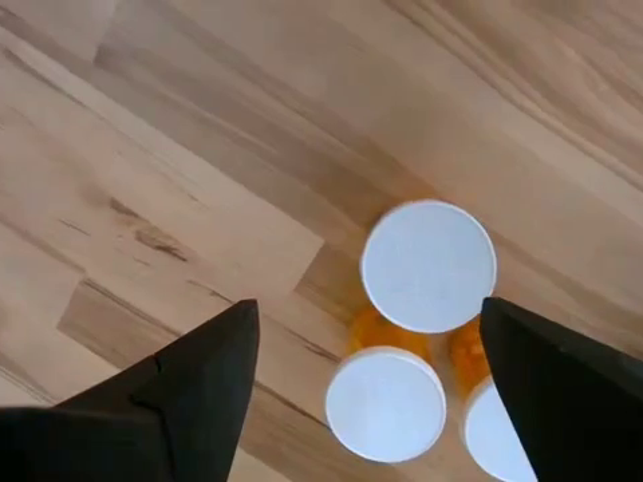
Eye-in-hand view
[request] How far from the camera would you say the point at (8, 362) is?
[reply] ~10.3 inches.
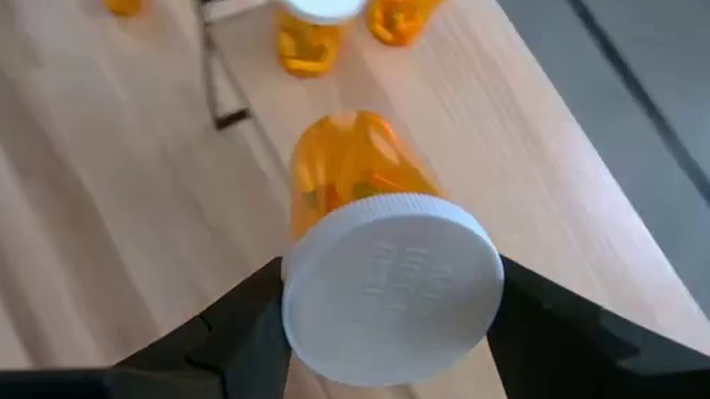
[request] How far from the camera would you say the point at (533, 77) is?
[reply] ~12.4 inches.
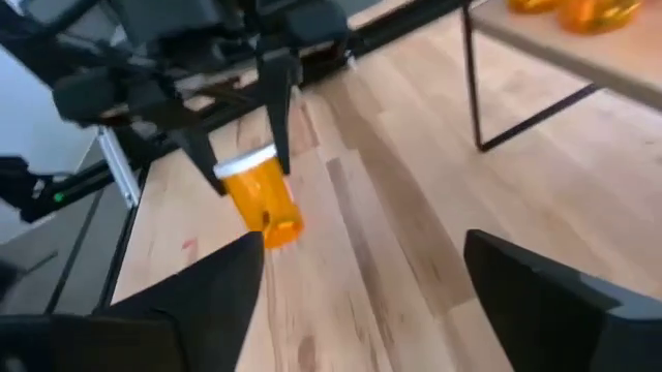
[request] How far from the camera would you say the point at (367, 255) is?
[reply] ~12.6 inches.
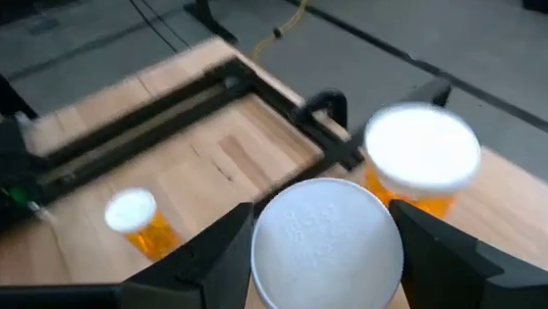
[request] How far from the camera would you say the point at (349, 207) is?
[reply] ~3.7 inches.
